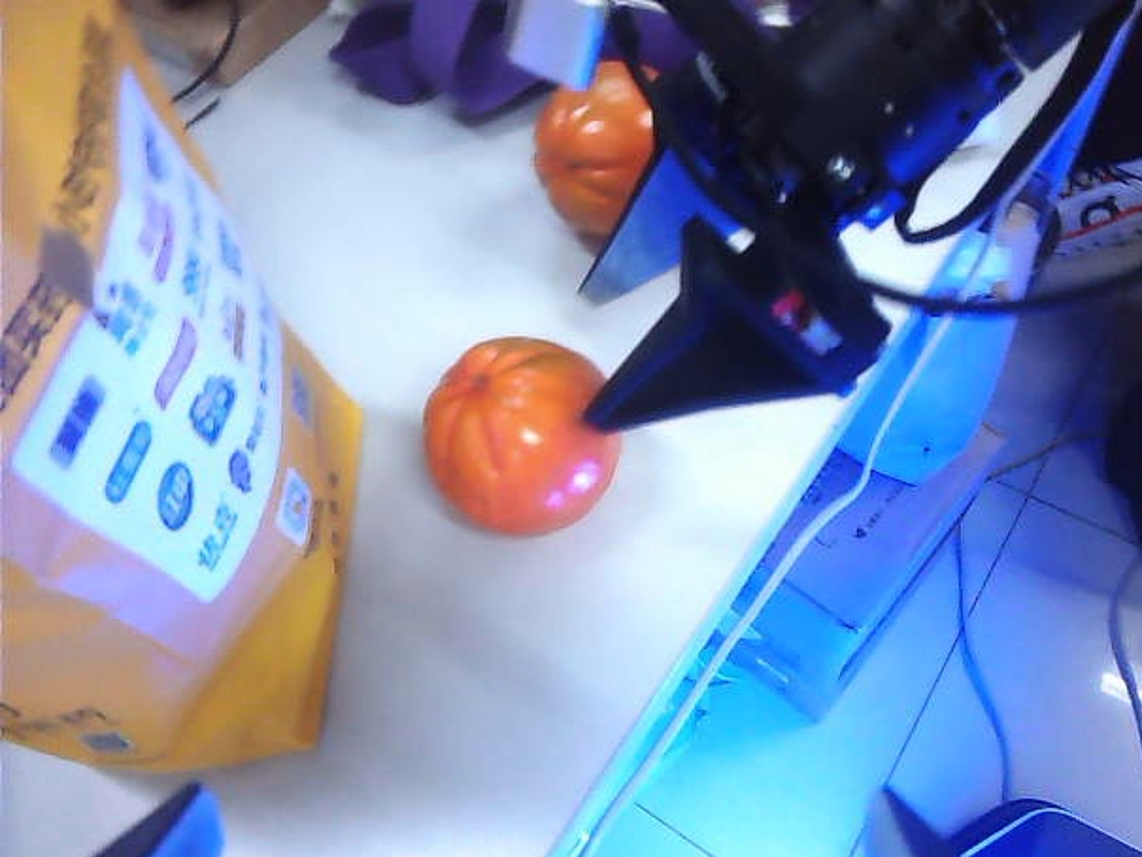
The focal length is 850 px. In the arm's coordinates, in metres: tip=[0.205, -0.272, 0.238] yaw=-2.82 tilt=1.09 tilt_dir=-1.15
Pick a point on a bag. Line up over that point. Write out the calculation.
Bag: pixel (161, 418)
Spot straight below the gripper: below the picture
Error right in the picture ≈ -0.113 m
Error up in the picture ≈ 0.099 m
Picture right, in the arm's axes = (cos(yaw), sin(yaw)) = (cos(-2.82), sin(-2.82)) = (-0.949, -0.316)
Picture up, in the arm's axes = (-sin(yaw), cos(yaw)) = (0.316, -0.949)
Move = error right × picture right + error up × picture up = -0.113 × (-0.949, -0.316) + 0.099 × (0.316, -0.949) = (0.139, -0.058) m
Target = tip + move = (0.205, -0.272) + (0.139, -0.058) = (0.344, -0.330) m
Distance to move = √(0.139² + (-0.058)²) = 0.151 m
Lined up to begin with (within 0.02 m)? 0.151 ≥ 0.02, so no
